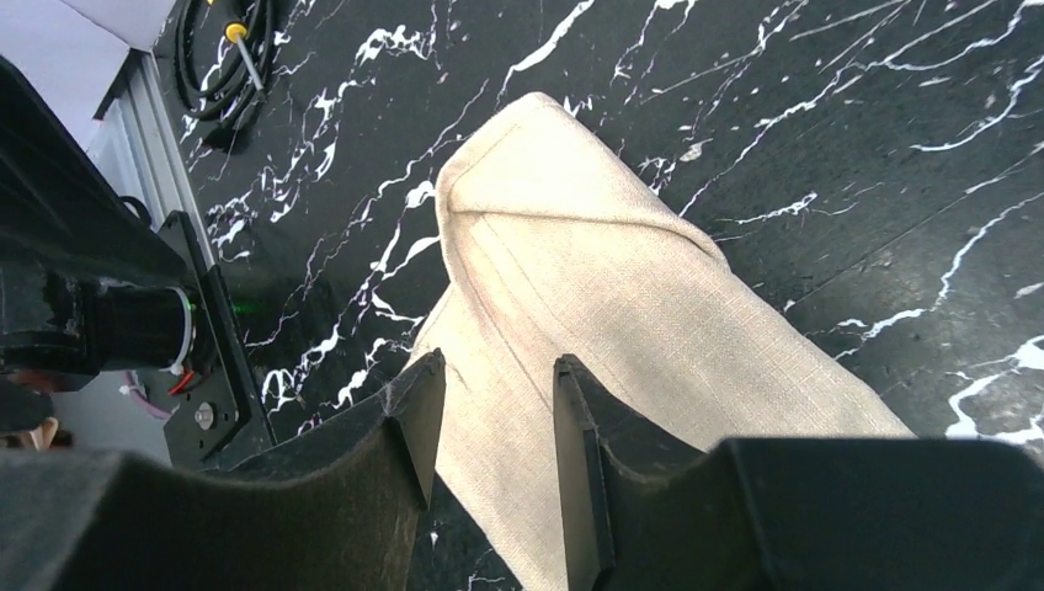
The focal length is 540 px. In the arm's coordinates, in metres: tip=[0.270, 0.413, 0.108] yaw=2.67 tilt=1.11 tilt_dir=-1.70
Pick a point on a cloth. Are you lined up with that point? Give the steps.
Cloth: at (589, 277)
Going straight down, the gripper lands at: (607, 366)
Error right in the image ≈ -0.004 m
Error up in the image ≈ 0.035 m
Image right, in the arm's axes = (cos(yaw), sin(yaw)) = (cos(2.67), sin(2.67)) = (-0.891, 0.454)
Image up, in the arm's axes = (-sin(yaw), cos(yaw)) = (-0.454, -0.891)
Move = error right × image right + error up × image up = -0.004 × (-0.891, 0.454) + 0.035 × (-0.454, -0.891) = (-0.012, -0.033) m
New position = tip + move = (0.270, 0.413) + (-0.012, -0.033) = (0.258, 0.380) m
Distance to move = √((-0.012)² + (-0.033)²) = 0.035 m
Lined up (within 0.02 m)? 0.035 ≥ 0.02, so no
